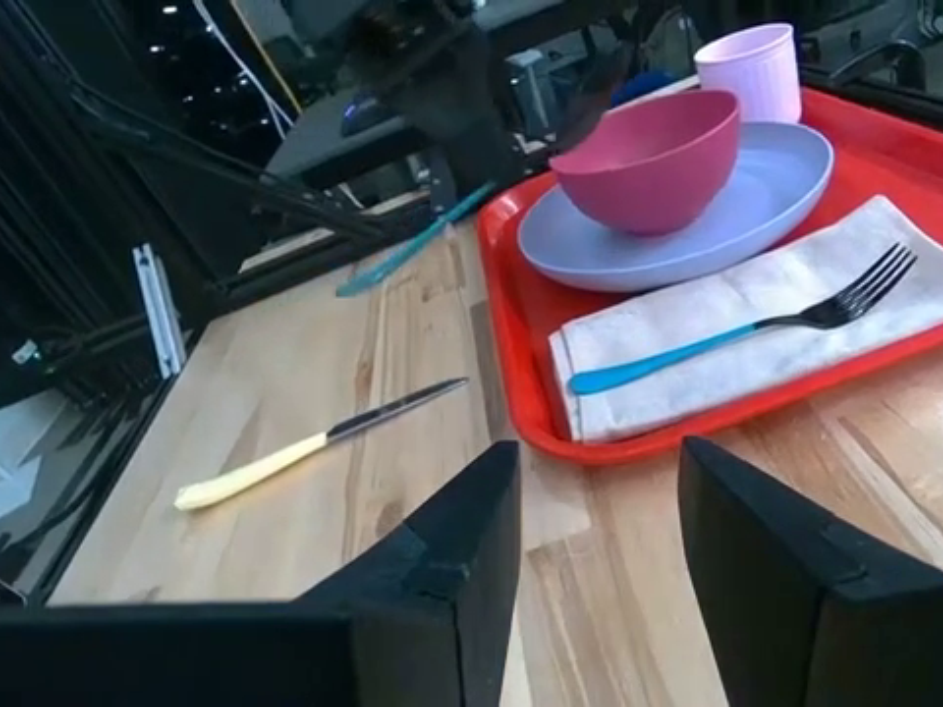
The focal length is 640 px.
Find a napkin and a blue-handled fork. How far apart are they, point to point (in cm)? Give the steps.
Napkin: at (879, 313), depth: about 34.4 cm
Blue-handled fork: at (759, 328), depth: about 36.9 cm
Offset in the image plane: about 5.7 cm
Depth offset = 36.9 - 34.4 = 2.5 cm
Total distance = sqrt(offset in the image plane^2 + depth offset^2) = sqrt(5.7^2 + 2.5^2) = 6.2 cm
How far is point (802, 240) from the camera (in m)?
0.42
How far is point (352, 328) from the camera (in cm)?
59.3
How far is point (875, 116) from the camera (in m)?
0.52
